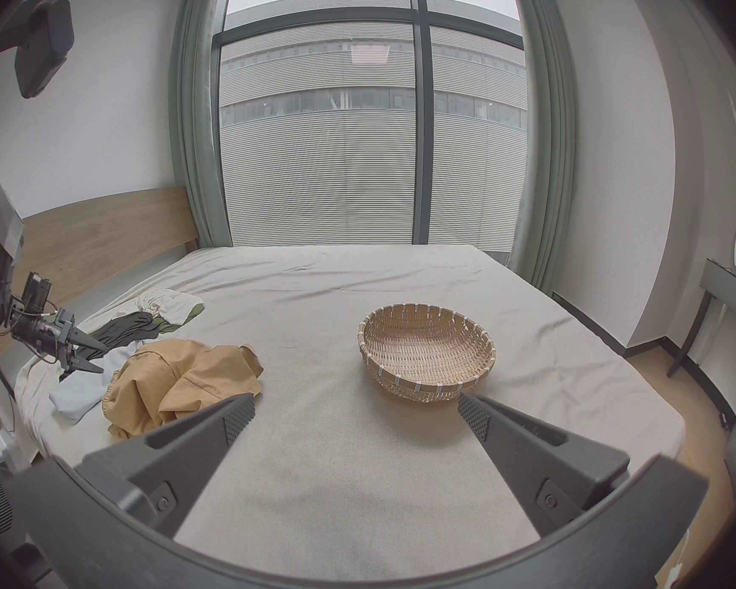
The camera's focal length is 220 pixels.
pixel (297, 352) depth from viewpoint:
0.491 metres
depth of pixel (165, 259):
1.081 metres
distance from pixel (505, 156) to pixel (297, 352):
1.645 metres
pixel (267, 239) camera range:
1.461 metres
viewer distance to pixel (361, 416):
0.346 metres
Euclidean pixel (416, 464)–pixel (361, 416):
0.119 metres
pixel (391, 437) depth from viewpoint:
0.312 metres
point-to-point distance pixel (391, 437)–pixel (165, 259):
1.618 metres
